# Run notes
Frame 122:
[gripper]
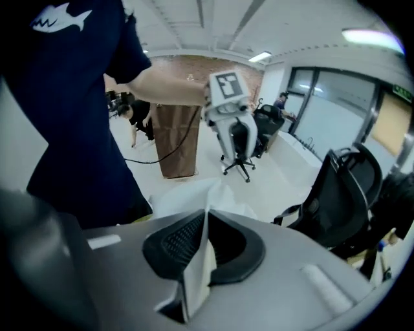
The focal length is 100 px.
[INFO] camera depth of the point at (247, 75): 3.0 m
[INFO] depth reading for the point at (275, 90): 2.4 m
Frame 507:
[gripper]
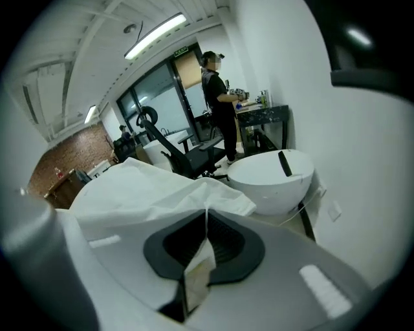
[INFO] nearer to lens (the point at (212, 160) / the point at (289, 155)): the point at (289, 155)
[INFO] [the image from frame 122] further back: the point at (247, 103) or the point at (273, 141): the point at (273, 141)
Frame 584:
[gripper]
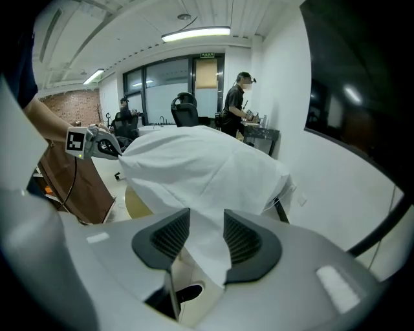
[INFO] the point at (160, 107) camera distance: 2.7 m
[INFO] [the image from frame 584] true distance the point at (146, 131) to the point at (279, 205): 3.2 m
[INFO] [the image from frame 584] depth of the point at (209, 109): 2.7 m
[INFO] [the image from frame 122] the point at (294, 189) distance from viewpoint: 1.5 m
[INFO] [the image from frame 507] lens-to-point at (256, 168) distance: 0.7 m
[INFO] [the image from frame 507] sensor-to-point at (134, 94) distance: 2.4 m
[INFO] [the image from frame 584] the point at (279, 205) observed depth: 1.0 m
